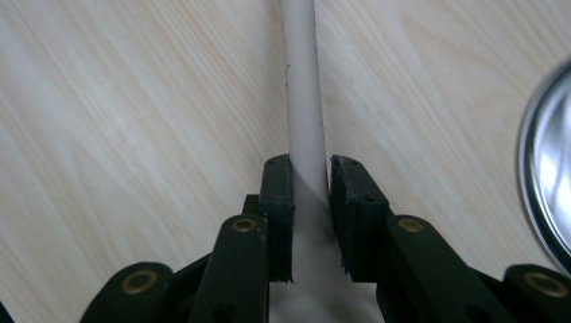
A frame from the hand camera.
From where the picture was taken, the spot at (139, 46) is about 14.8 cm away.
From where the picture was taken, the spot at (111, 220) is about 14.0 cm away.
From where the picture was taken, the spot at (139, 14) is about 14.9 cm away.
